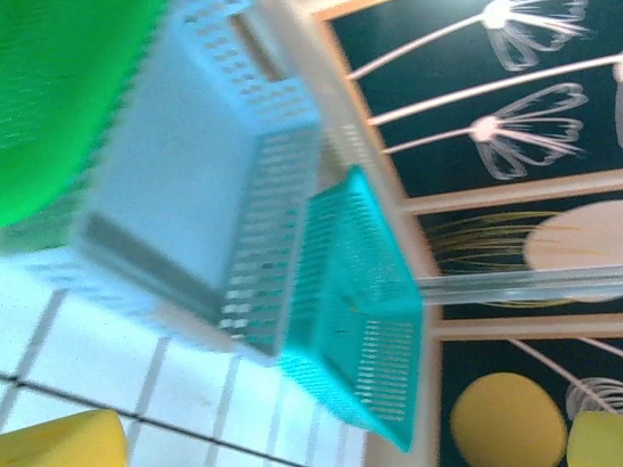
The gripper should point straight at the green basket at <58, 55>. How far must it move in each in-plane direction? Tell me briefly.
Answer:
Shift it 15.5 cm to the left and 6.9 cm up.
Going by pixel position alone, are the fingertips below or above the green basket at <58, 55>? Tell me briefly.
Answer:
The fingertips appear below the green basket at <58, 55> in the image.
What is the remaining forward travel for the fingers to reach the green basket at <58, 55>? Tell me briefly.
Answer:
Looks like 20.0 cm.
